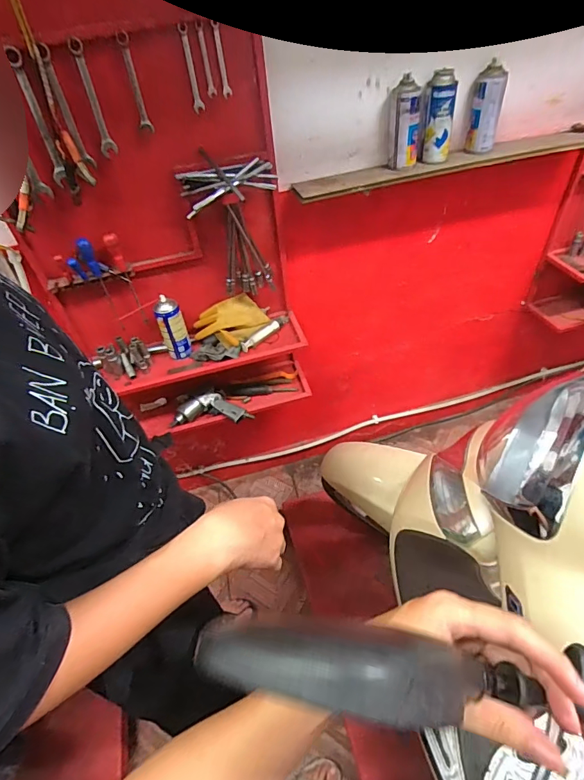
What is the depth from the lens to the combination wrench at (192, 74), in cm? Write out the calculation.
Opposite edges: (182, 23), (200, 113)
Actual size across the line of sight ≈ 17.5 cm
Apparent size = √((200 − 182)² + (113 − 23)²) = 92 px
Focal length ≈ 430 px
Depth = focal length × actual size ÷ apparent size = 430 × 17.5 ÷ 92 = 81.8 cm
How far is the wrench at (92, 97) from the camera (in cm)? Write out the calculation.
Opposite edges: (71, 37), (111, 156)
Actual size across the line of sight ≈ 23.4 cm
Apparent size = √((111 − 71)² + (156 − 37)²) = 126 px
Depth = focal length × actual size ÷ apparent size = 430 × 23.4 ÷ 126 = 79.9 cm
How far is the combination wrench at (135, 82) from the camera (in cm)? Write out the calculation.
Opposite edges: (120, 32), (147, 131)
Actual size across the line of sight ≈ 19.2 cm
Apparent size = √((147 − 120)² + (131 − 32)²) = 103 px
Depth = focal length × actual size ÷ apparent size = 430 × 19.2 ÷ 103 = 80.2 cm
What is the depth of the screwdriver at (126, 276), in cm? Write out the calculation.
Opposite edges: (112, 233), (128, 318)
Actual size across the line of sight ≈ 20.9 cm
Apparent size = √((128 − 112)² + (318 − 233)²) = 86 px
Depth = focal length × actual size ÷ apparent size = 430 × 20.9 ÷ 86 = 104.5 cm
